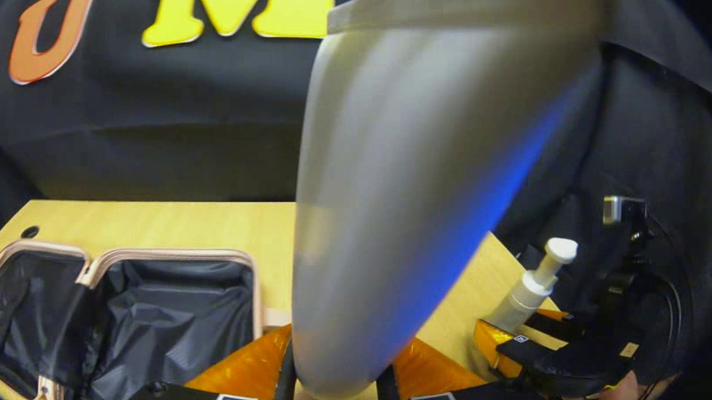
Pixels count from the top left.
Operator: Q: distance between pixel column 139, row 105 and the bottle @ column 530, row 286 (cm)? Answer in JSON.
Robot: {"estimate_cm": 63.1}
Operator: From where this photo was taken, how far away is the white tube @ column 415, row 184 (cm)? Answer in JSON.
Robot: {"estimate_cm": 4.3}
Operator: Along the viewing direction, how far away is the wooden table @ column 165, row 224 (cm)? Answer in JSON.
Robot: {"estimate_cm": 41.4}
Operator: What's the depth of the bottle @ column 530, row 286 in this frame (cm)? Answer in JSON.
Robot: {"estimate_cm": 24.4}
Operator: Is pixel column 239, row 364 at a shallower depth than pixel column 139, row 105? Answer in JSON.
Robot: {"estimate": true}
Operator: Seen from the camera, which is farther off, pixel column 179, row 110 or pixel column 565, row 133? Answer in JSON.
Robot: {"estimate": "pixel column 565, row 133"}
Operator: Can you tell how far pixel column 246, row 73 is from the camera (cm)? Answer in JSON.
Robot: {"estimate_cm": 37.9}
